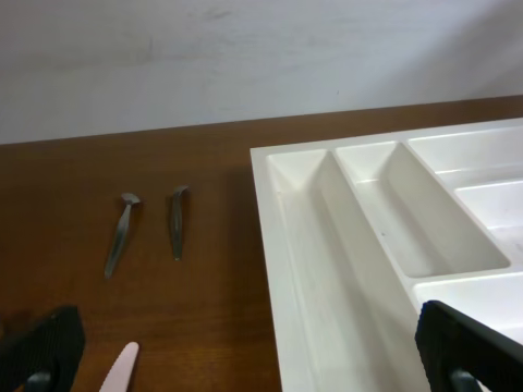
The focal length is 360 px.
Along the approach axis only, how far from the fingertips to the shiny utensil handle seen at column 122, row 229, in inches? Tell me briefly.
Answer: Around 10.5 inches to go.
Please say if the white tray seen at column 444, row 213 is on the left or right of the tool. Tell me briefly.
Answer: Right, that's it.
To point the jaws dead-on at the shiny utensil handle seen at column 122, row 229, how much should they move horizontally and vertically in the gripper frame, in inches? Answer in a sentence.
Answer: It's 5.8 inches to the left and 5.3 inches down in the gripper's frame.
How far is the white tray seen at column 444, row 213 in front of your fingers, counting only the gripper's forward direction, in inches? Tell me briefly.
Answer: I'd say 8.5 inches.
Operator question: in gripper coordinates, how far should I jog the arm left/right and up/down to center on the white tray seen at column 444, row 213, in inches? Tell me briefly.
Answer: You'd move 6.9 inches to the right and 3.3 inches down.
